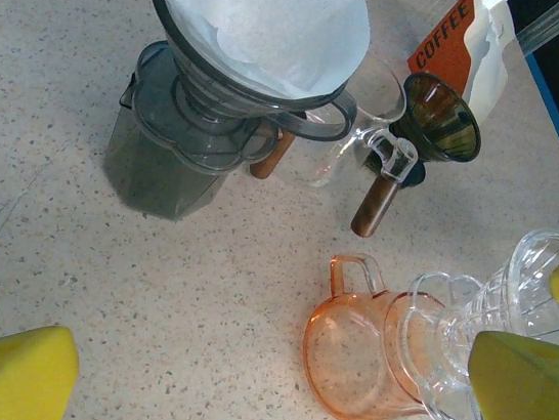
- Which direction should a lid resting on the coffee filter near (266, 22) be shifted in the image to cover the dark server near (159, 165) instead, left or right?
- left
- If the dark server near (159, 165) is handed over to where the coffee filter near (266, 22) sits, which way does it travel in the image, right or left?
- right
